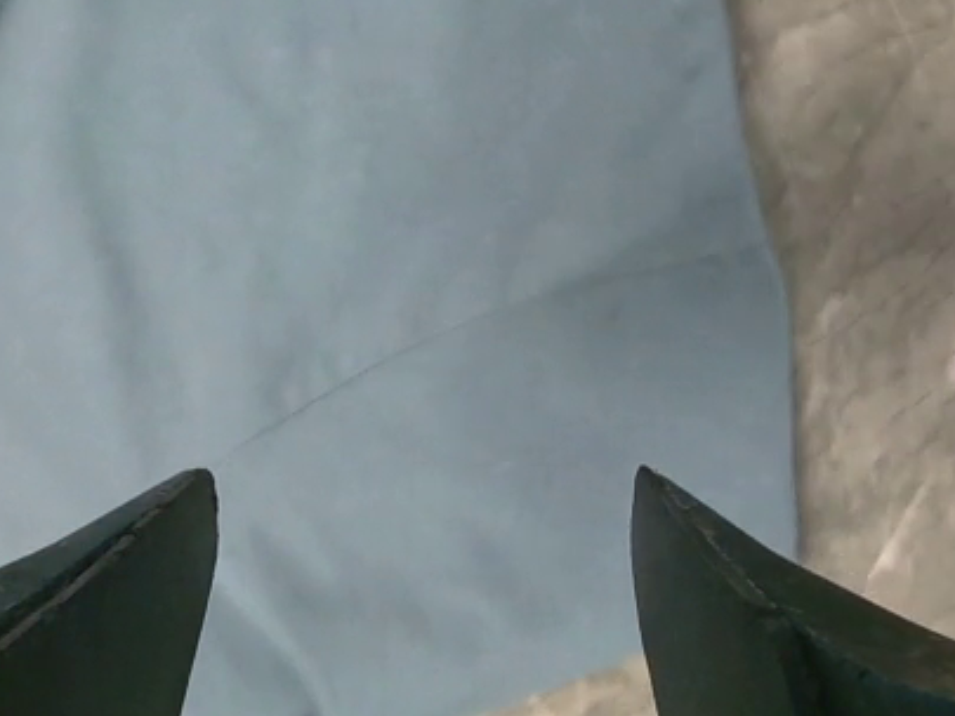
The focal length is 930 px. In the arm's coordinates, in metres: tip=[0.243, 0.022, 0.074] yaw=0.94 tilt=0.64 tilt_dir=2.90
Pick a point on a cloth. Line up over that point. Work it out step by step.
Cloth: pixel (326, 187)
Where the gripper would land: (513, 382)
Gap right in the image ~ -0.043 m
Gap up in the image ~ 0.043 m
Image right, in the arm's axes = (cos(yaw), sin(yaw)) = (cos(0.94), sin(0.94)) = (0.590, 0.808)
Image up, in the arm's axes = (-sin(yaw), cos(yaw)) = (-0.808, 0.590)
Move = gap right * image right + gap up * image up = -0.043 * (0.590, 0.808) + 0.043 * (-0.808, 0.590) = (-0.060, -0.009) m
Goal = tip + move = (0.243, 0.022) + (-0.060, -0.009) = (0.183, 0.013) m
Length of the move = sqrt((-0.060)**2 + (-0.009)**2) = 0.061 m
Lined up already (within 0.02 m)? 0.061 >= 0.02, so no
